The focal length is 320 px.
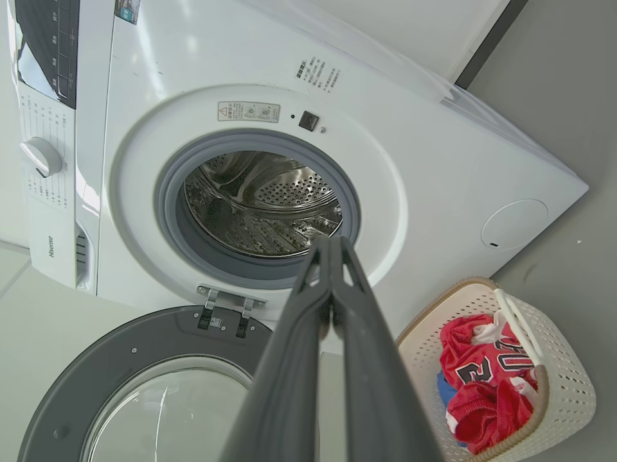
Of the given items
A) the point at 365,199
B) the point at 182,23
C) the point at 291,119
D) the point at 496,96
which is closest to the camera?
the point at 182,23

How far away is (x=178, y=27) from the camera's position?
35.1cm

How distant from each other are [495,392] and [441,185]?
329 mm

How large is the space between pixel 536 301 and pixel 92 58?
75.7cm

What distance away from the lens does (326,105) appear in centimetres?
41.1

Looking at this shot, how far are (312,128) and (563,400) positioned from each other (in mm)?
470

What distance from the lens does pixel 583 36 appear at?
0.601 metres

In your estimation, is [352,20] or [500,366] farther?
[352,20]

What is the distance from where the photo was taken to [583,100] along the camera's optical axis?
56.6cm

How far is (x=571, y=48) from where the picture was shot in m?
0.624

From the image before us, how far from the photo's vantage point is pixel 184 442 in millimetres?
535

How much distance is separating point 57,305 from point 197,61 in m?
1.079

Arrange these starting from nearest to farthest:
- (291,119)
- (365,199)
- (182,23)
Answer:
(182,23)
(291,119)
(365,199)

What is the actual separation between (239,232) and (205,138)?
490 millimetres

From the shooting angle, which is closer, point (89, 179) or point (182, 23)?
point (182, 23)

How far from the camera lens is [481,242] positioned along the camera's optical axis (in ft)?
1.815

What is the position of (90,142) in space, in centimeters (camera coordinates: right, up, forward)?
(-30.2, 12.3, 45.0)

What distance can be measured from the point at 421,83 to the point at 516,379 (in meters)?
0.444

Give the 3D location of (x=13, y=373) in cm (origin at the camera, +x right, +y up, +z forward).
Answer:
(-82.4, -40.0, 89.9)

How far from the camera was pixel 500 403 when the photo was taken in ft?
1.412

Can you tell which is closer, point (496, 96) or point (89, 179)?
point (89, 179)

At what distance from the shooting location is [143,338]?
1.898ft

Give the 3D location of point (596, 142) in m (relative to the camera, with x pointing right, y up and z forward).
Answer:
(0.510, 0.158, 0.521)
